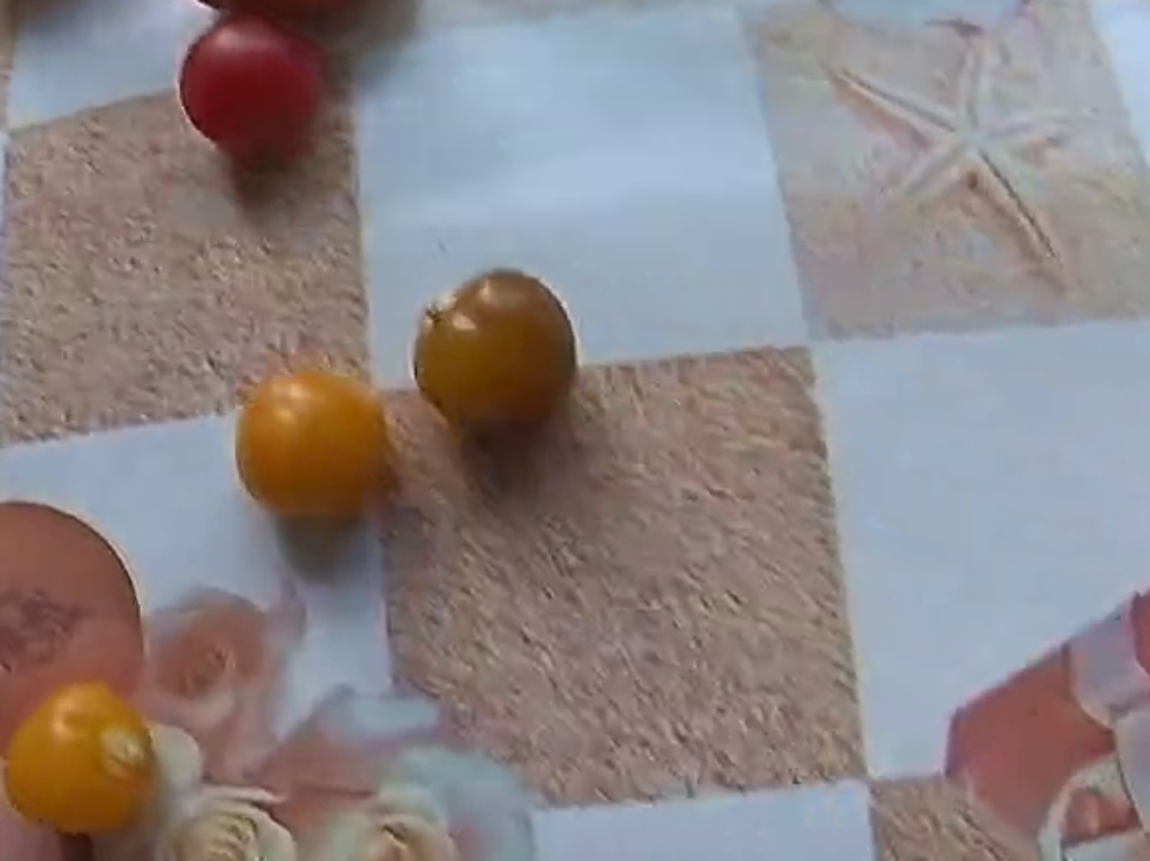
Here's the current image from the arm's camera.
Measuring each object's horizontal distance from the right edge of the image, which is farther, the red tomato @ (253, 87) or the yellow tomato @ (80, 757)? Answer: the yellow tomato
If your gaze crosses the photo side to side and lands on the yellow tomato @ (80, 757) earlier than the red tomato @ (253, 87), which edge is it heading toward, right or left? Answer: right
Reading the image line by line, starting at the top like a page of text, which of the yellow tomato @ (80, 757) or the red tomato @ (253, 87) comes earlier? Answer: the red tomato
